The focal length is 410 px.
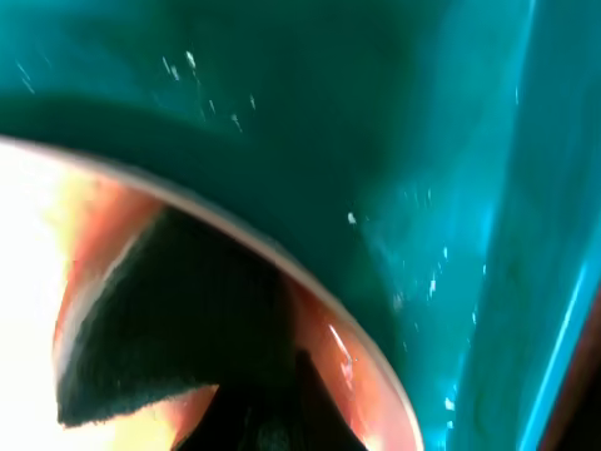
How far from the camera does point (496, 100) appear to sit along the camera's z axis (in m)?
0.077

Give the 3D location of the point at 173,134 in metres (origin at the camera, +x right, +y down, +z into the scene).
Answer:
(-0.026, -0.019, 0.081)

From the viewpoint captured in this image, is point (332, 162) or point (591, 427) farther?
point (591, 427)

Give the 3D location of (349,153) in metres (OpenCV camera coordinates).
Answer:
(0.010, -0.015, 0.083)

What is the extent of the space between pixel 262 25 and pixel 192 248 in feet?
0.150

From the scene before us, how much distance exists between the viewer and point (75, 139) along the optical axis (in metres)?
0.081

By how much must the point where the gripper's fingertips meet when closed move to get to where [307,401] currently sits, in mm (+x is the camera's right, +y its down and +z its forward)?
(8, -5, -26)

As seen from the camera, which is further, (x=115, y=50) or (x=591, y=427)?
(x=591, y=427)

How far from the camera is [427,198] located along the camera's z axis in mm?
87

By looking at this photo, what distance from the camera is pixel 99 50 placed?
0.073 meters

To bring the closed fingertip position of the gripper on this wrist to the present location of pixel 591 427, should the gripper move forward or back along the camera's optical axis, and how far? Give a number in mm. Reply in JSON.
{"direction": "forward", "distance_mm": 27}

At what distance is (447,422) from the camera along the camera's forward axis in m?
0.120

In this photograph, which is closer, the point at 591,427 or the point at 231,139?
the point at 231,139

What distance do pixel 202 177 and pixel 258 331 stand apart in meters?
0.035

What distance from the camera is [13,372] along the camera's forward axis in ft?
0.365

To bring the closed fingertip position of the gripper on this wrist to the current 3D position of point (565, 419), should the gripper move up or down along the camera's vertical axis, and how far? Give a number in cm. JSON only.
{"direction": "down", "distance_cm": 2.1}

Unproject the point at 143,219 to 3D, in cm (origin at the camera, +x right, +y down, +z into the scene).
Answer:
(-3.5, -0.1, 8.7)

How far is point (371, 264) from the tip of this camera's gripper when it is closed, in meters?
0.034

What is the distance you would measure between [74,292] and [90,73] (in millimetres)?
54

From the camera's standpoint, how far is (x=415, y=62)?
0.242ft

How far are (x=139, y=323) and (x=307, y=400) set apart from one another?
0.133 ft

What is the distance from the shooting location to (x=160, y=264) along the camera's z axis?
0.279 feet

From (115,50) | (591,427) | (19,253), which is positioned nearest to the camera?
(115,50)

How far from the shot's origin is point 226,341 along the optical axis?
0.086 m

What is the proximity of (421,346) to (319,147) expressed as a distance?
5.9 cm

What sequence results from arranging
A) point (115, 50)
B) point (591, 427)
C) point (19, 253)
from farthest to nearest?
point (591, 427) → point (19, 253) → point (115, 50)
